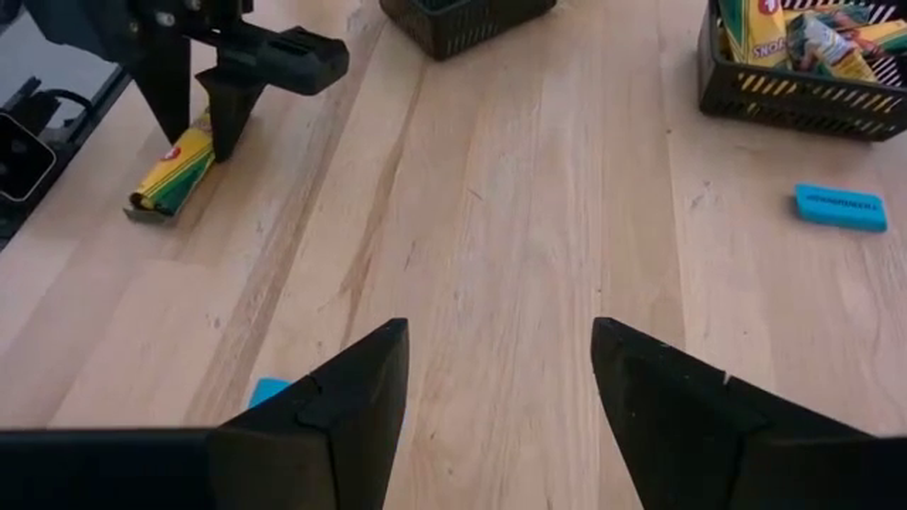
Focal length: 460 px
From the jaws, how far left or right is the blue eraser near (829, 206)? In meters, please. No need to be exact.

The horizontal offset in the image from the tool tip to the blue eraser near (829, 206) is 0.23m to the right.

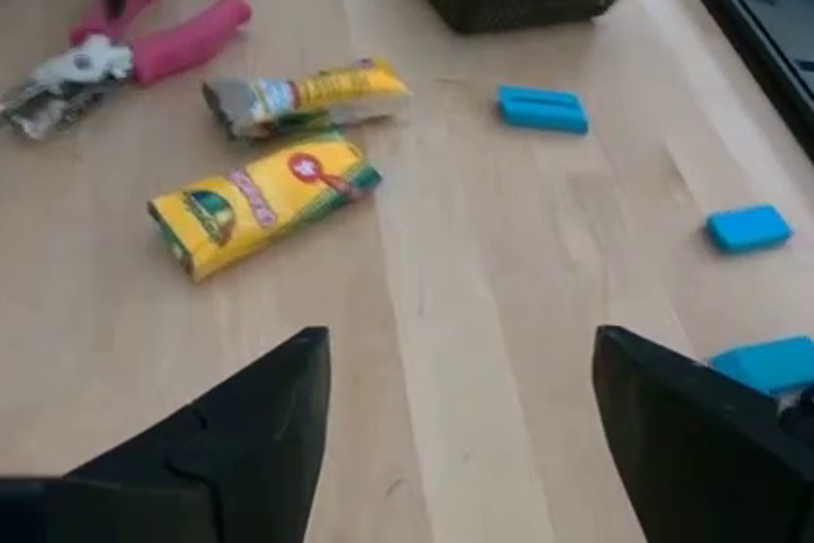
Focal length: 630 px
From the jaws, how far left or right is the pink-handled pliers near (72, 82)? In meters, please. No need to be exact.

The horizontal offset in the image from the tool tip to the pink-handled pliers near (72, 82) is 0.15m to the left.

